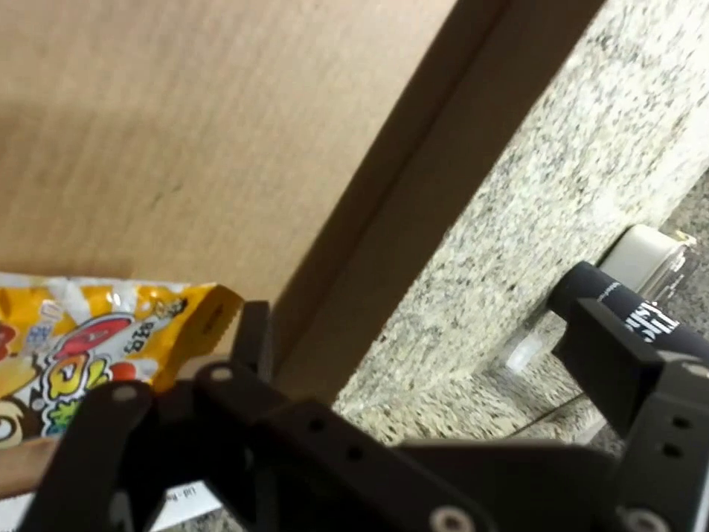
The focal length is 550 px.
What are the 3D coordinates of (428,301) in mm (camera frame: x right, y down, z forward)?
(54, 27, 410)

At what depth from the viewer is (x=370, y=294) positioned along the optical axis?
0.26 metres

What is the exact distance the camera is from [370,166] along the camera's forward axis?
25.1cm

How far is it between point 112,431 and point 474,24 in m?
0.20

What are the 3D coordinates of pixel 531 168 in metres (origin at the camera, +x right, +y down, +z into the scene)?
(0.122, -0.067, 0.386)

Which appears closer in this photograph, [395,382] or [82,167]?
[82,167]

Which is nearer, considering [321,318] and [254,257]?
[254,257]

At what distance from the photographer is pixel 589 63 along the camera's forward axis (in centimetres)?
34.8

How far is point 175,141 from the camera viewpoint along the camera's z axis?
17.6 centimetres

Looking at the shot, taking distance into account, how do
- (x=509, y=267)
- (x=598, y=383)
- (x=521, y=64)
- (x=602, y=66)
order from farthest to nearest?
(x=509, y=267) → (x=602, y=66) → (x=521, y=64) → (x=598, y=383)

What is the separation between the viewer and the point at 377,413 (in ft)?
1.51

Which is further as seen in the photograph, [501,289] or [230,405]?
[501,289]

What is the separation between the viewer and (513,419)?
0.60m

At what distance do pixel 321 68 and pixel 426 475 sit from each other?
16.2 centimetres

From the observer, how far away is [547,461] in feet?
0.31

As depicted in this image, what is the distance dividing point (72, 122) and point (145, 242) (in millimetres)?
53

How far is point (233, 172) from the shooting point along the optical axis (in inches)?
7.93

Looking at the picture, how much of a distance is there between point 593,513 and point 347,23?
173mm

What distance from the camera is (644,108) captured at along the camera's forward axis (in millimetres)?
475

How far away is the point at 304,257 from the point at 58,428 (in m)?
0.13

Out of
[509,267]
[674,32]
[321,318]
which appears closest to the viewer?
[321,318]

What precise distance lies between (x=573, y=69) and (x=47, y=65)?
0.985 feet

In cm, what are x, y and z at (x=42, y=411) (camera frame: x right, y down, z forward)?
(-10.4, 4.9, 17.6)
